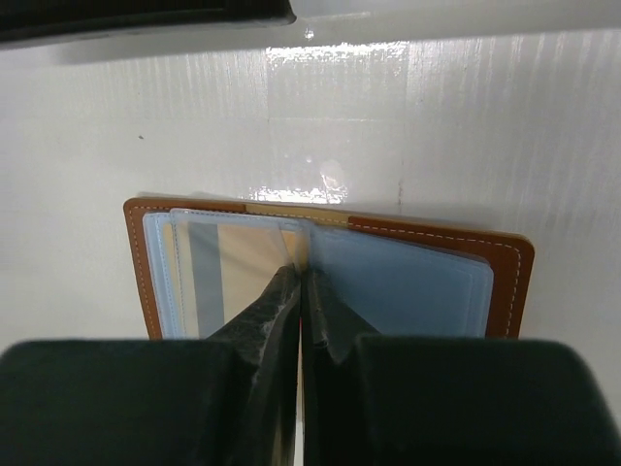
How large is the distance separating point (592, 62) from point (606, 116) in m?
0.016

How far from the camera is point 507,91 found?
113 mm

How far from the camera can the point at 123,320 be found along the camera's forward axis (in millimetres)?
199

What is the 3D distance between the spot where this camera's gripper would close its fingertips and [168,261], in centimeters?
6.5

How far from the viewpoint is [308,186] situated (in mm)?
143

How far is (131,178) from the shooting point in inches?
6.58

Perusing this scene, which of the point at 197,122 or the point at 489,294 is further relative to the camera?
the point at 197,122

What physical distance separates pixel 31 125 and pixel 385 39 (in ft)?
0.537

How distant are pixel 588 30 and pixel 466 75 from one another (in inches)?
1.24

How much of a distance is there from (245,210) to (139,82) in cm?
6.6

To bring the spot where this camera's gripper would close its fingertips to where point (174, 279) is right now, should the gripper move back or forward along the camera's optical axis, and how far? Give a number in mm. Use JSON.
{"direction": "forward", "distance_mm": 25}

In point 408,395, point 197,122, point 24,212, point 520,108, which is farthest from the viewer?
point 24,212

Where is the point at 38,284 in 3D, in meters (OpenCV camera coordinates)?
(-0.152, 0.031, 0.212)

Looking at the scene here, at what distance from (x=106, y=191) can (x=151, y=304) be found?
0.057m

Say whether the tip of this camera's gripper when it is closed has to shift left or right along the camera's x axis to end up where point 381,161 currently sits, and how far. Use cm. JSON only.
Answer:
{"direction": "right", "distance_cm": 2.8}

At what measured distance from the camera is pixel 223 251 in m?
0.160

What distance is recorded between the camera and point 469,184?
0.409 ft

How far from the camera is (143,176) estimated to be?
16.5 cm

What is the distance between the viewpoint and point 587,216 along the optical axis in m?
0.117

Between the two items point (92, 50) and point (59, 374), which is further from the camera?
point (92, 50)

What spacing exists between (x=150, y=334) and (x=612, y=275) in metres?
0.195

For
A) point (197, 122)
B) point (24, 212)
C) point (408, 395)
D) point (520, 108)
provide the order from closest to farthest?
point (408, 395)
point (520, 108)
point (197, 122)
point (24, 212)

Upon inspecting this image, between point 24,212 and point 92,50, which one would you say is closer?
point 92,50

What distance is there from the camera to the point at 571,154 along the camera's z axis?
0.113 m

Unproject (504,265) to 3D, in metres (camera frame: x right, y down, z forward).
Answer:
(0.064, 0.011, 0.123)

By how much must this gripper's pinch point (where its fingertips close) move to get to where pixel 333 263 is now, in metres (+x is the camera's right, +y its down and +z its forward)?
(0.012, -0.006, -0.010)

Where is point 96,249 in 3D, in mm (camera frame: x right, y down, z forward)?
(-105, 10, 188)
